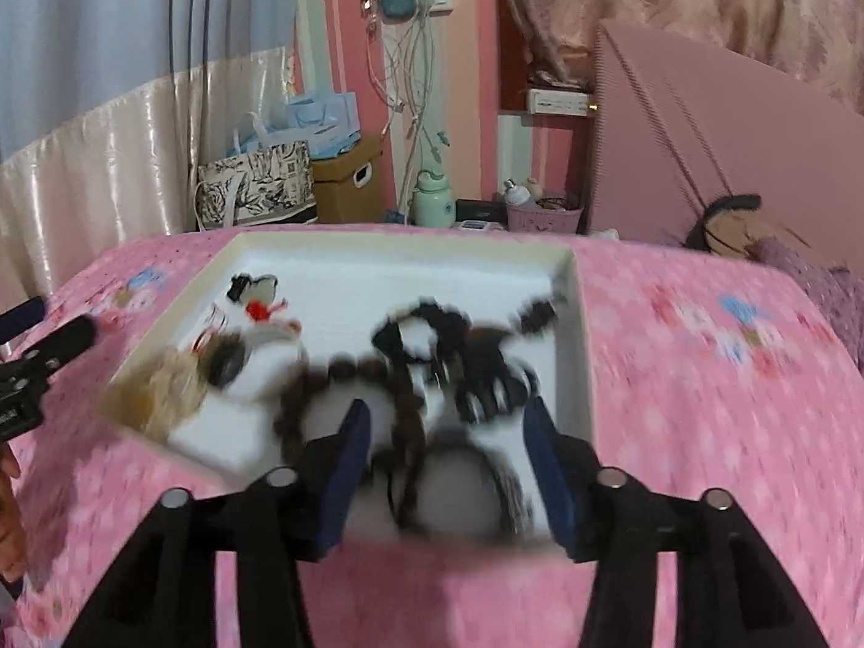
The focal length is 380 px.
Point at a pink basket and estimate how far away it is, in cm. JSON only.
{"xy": [523, 220], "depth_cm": 90.6}
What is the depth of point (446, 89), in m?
0.833
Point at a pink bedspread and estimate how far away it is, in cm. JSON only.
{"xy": [721, 378], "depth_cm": 20.9}
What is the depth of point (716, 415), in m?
0.189
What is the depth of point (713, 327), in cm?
24.7
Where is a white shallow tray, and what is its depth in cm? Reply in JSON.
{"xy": [342, 284], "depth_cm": 32.2}
